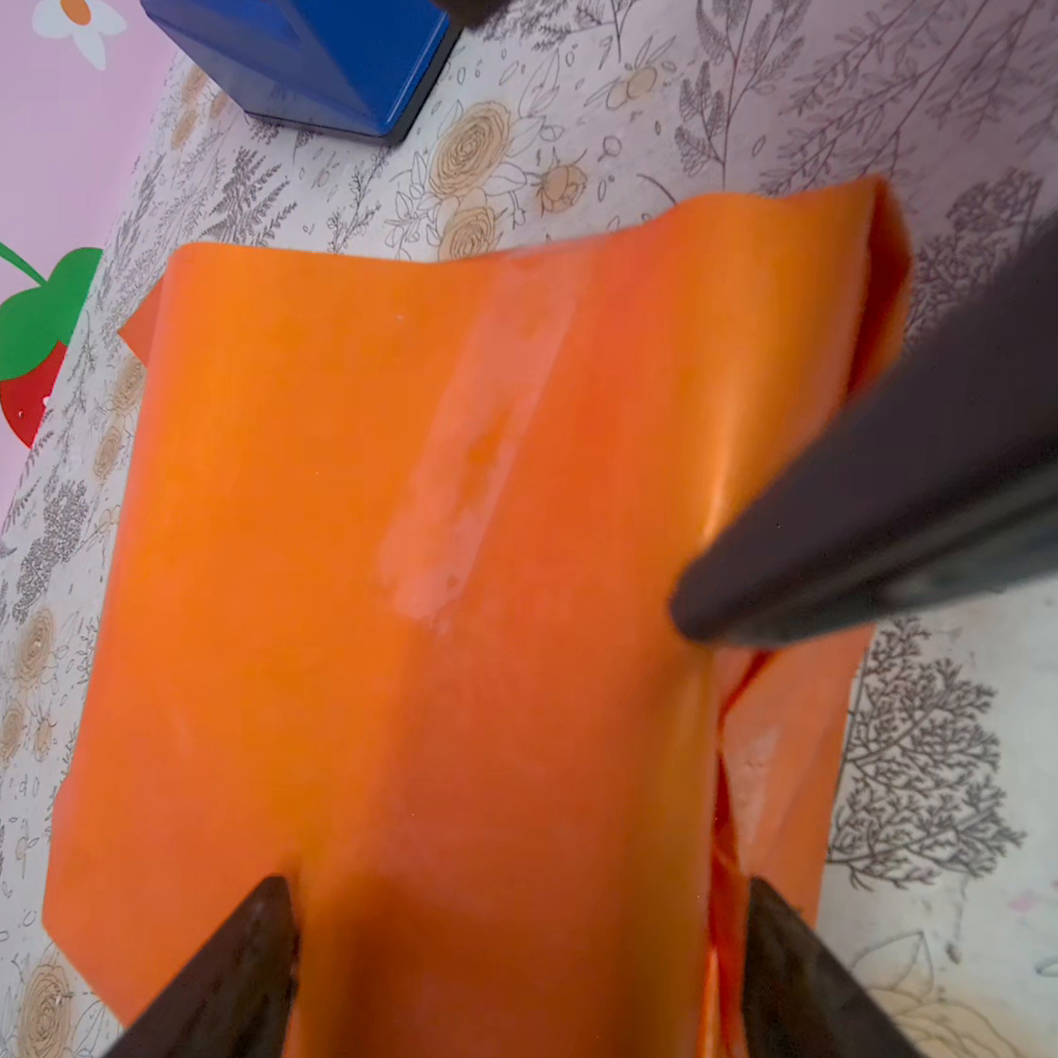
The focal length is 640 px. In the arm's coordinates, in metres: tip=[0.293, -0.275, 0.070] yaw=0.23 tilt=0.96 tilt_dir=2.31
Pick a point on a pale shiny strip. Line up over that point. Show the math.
Pale shiny strip: at (472, 472)
Where the gripper would land: (512, 915)
Gap right in the image ≈ 0.005 m (as if seen from straight overhead; perspective puts the point's pixel left of the landing spot)
Gap up in the image ≈ 0.059 m
Image right, in the arm's axes = (cos(yaw), sin(yaw)) = (cos(0.23), sin(0.23)) = (0.974, 0.228)
Image up, in the arm's axes = (-sin(yaw), cos(yaw)) = (-0.228, 0.974)
Move = gap right * image right + gap up * image up = 0.005 * (0.974, 0.228) + 0.059 * (-0.228, 0.974) = (-0.009, 0.059) m
Target = tip + move = (0.293, -0.275) + (-0.009, 0.059) = (0.284, -0.216) m
Distance to move = sqrt((-0.009)^2 + 0.059^2) = 0.060 m
Lined up already (within 0.02 m)? 0.060 >= 0.02, so no
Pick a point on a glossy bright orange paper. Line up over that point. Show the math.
Glossy bright orange paper: at (422, 540)
Where the gripper would land: (512, 915)
Gap right in the image ≈ -0.005 m
Gap up in the image ≈ 0.052 m
Image right, in the arm's axes = (cos(yaw), sin(yaw)) = (cos(0.23), sin(0.23)) = (0.974, 0.228)
Image up, in the arm's axes = (-sin(yaw), cos(yaw)) = (-0.228, 0.974)
Move = gap right * image right + gap up * image up = -0.005 * (0.974, 0.228) + 0.052 * (-0.228, 0.974) = (-0.017, 0.050) m
Target = tip + move = (0.293, -0.275) + (-0.017, 0.050) = (0.276, -0.225) m
Distance to move = sqrt((-0.017)^2 + 0.050^2) = 0.053 m
Lined up already (within 0.02 m)? 0.053 >= 0.02, so no
